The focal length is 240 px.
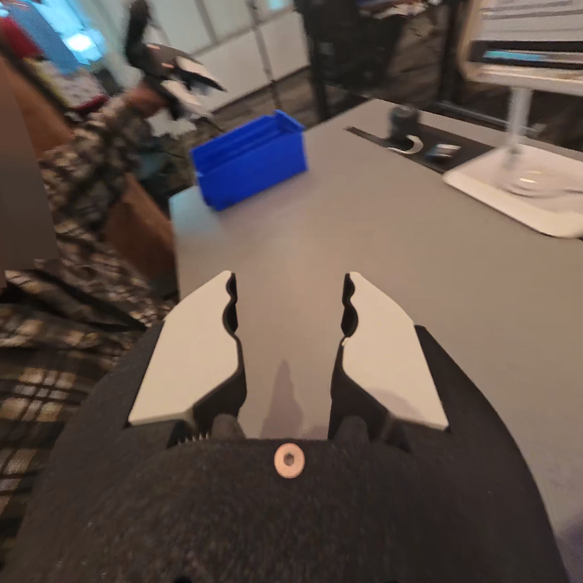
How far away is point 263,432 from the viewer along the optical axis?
0.29 m

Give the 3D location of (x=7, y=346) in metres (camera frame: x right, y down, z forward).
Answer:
(-0.304, 0.059, 0.262)

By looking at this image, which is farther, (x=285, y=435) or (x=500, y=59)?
(x=500, y=59)

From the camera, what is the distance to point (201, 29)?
3.67 m

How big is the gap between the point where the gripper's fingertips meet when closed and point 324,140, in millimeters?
744

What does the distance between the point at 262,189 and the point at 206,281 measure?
0.31 metres

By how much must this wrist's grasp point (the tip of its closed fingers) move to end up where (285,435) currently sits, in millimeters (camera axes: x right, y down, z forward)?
(-7, 178, 143)

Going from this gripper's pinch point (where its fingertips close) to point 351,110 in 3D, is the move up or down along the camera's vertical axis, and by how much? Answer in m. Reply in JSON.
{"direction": "up", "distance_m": 0.587}

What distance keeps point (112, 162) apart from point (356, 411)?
2.275 ft

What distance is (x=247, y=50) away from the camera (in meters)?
3.95

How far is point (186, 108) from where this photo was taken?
498 mm

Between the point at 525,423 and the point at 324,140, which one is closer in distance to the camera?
the point at 525,423

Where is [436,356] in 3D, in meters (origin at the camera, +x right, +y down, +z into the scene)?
(0.046, 0.021, 0.078)

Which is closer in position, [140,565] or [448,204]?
[140,565]

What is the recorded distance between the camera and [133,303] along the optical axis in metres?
0.44

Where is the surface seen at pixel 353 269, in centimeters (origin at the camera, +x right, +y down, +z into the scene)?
(10.3, -3.7, 40.8)

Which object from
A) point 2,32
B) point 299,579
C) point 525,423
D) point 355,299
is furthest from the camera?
point 2,32

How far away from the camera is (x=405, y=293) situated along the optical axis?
0.35 metres

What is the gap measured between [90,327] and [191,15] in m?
5.30

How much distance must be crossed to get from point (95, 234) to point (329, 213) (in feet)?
1.59

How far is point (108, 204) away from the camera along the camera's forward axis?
542 millimetres

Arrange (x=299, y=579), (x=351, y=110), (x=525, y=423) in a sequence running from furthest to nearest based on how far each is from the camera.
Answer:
(x=351, y=110)
(x=525, y=423)
(x=299, y=579)

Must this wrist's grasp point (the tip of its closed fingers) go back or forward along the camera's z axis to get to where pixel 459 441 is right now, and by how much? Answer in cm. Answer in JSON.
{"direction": "back", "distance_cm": 8.7}

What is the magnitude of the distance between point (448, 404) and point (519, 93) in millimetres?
535

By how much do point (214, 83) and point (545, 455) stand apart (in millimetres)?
755

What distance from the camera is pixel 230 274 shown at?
0.12m

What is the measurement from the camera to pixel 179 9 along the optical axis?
3.48 m
